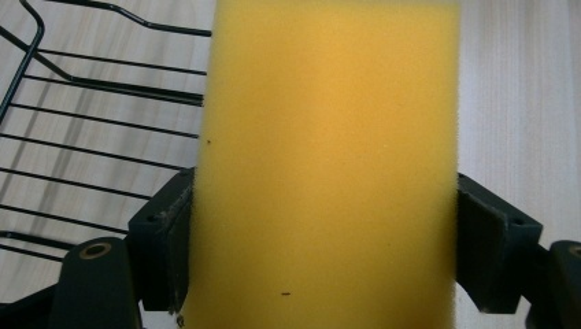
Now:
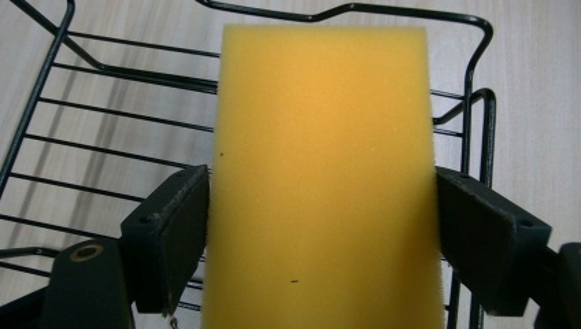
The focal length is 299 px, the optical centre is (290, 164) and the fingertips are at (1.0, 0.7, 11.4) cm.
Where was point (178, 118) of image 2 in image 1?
[136, 121]
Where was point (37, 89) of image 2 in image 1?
[9, 96]
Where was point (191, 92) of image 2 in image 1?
[147, 100]
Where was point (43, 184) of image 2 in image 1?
[18, 176]
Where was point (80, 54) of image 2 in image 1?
[51, 67]
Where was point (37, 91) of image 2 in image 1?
[9, 97]
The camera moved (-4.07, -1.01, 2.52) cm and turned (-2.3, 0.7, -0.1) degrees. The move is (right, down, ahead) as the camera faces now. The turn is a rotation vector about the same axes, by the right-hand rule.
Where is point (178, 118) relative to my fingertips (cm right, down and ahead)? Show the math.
In image 1: (136, 121)
Lens distortion: small
With the camera's turn undone = (136, 121) rotated by (2.3, -0.7, 0.1) degrees = (130, 108)
Parallax in x = 130 − 178 = -48 px
Pixels from centre = 130 − 290 = -160 px
Depth = (focal length × move right − pixels from centre × move ahead) ÷ parallax = (299 × (-4.07) − (-160) × 2.52) ÷ (-48) = (-1216.93 − (-403.2)) ÷ (-48) = -813.73 ÷ (-48) = 17.0 cm
Right of the camera = (x − centre x) × depth ÷ focal length = (178 − 290) × 17.0 ÷ 299 = -6.4 cm
Down from the camera = (y − centre y) × depth ÷ focal length = (118 − 164) × 17.0 ÷ 299 = -2.6 cm
From the fingertips = (right, down, depth) − fingertips = (-6.4, -2.6, 17.0) − (1.0, 0.7, 11.4) = (-7.4, -3.3, 5.6) cm
Between the fingers? no
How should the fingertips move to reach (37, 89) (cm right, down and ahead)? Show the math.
In image 1: (9, 96)
Lens distortion: small
With the camera's turn undone = (9, 96) rotated by (2.3, -0.7, 0.1) degrees = (-1, 82)
Parallax in x = -1 − 37 = -38 px
Pixels from centre = -1 − 290 = -291 px
Depth = (focal length × move right − pixels from centre × move ahead) ÷ parallax = (299 × (-4.07) − (-291) × 2.52) ÷ (-38) = (-1216.93 − (-733.32)) ÷ (-38) = -483.61 ÷ (-38) = 12.7 cm
Right of the camera ≈ -10.9 cm
Down from the camera ≈ -3.3 cm
From the fingertips = (right, down, depth) − fingertips = (-10.9, -3.3, 12.7) − (1.0, 0.7, 11.4) = (-11.9, -4.0, 1.3) cm
Between the fingers? no
